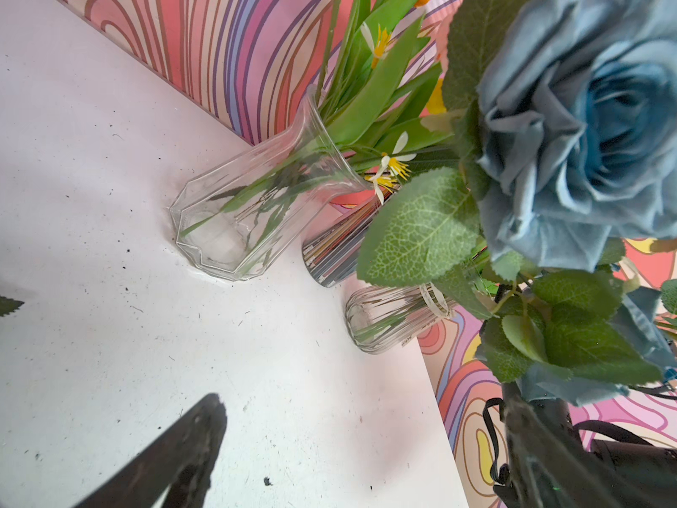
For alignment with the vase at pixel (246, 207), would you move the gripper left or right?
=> left
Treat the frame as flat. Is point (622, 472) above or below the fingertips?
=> below
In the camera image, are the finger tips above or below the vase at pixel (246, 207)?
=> below
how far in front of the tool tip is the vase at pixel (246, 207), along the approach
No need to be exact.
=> 18 cm
